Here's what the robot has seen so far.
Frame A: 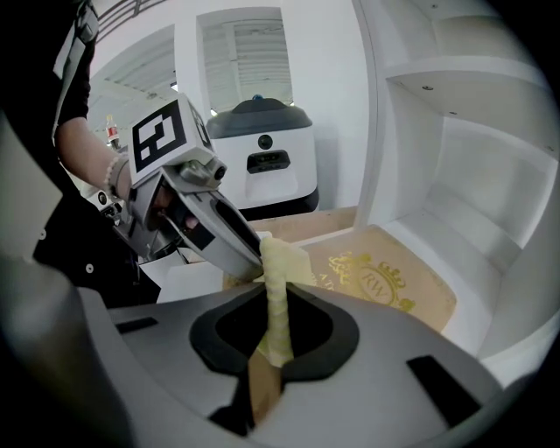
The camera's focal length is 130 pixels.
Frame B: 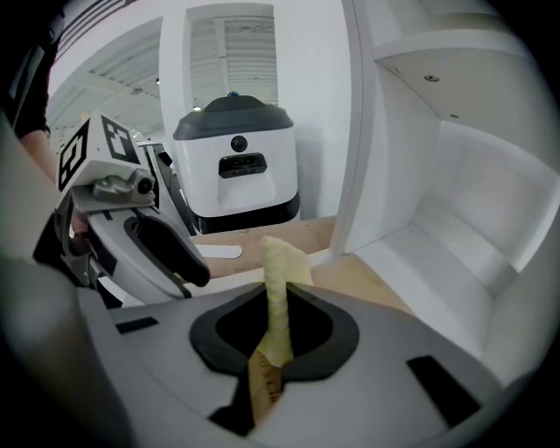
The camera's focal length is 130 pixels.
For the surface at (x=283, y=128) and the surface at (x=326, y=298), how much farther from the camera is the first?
Taking the surface at (x=326, y=298) as the reference, the surface at (x=283, y=128) is farther away by 35.3 cm.
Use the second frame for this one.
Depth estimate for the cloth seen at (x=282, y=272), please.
Seen from the camera, the cloth seen at (x=282, y=272) lies at a depth of 9.8 cm.
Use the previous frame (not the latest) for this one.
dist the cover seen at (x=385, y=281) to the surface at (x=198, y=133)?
The direct distance between the cover seen at (x=385, y=281) and the surface at (x=198, y=133) works out to 22.0 cm.
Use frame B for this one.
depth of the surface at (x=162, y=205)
The picture puts the surface at (x=162, y=205) at a depth of 56.7 cm.
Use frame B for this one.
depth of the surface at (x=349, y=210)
Relative to the camera, the surface at (x=349, y=210) sits at a depth of 15.1 cm.
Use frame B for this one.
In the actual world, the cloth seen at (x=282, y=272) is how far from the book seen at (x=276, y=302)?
The segment joining the cloth seen at (x=282, y=272) and the book seen at (x=276, y=302) has a length of 2.2 cm.
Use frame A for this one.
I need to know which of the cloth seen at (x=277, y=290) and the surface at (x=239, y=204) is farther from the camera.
Comparing how far the cloth seen at (x=277, y=290) and the surface at (x=239, y=204) are from the camera, the farther is the surface at (x=239, y=204).
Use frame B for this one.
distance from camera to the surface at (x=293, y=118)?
The distance between the lens and the surface at (x=293, y=118) is 75.2 cm.
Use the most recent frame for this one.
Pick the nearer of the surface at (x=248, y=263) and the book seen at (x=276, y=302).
Of the surface at (x=248, y=263) and the book seen at (x=276, y=302), nearest the camera position is the book seen at (x=276, y=302).
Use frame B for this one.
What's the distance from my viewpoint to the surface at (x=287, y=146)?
The camera sees the surface at (x=287, y=146) at a depth of 46.9 cm.
